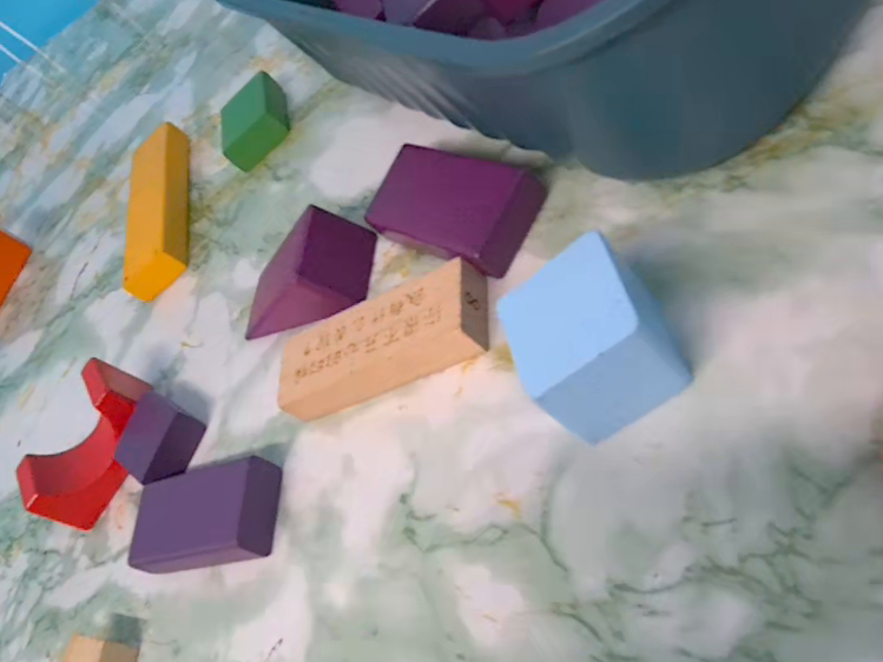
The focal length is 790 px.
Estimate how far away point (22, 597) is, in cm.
33.2
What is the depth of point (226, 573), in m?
0.259
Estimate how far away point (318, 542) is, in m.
0.240
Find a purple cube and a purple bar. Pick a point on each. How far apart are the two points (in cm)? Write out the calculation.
Purple cube: pixel (209, 514), depth ≈ 25.4 cm
Purple bar: pixel (453, 204), depth ≈ 23.7 cm
Difference in the image plane ≈ 11.8 cm
Depth difference = 25.4 − 23.7 = 1.7 cm
Distance = √(difference in the image plane² + depth difference²) = √(11.8² + 1.7²) = 11.9 cm
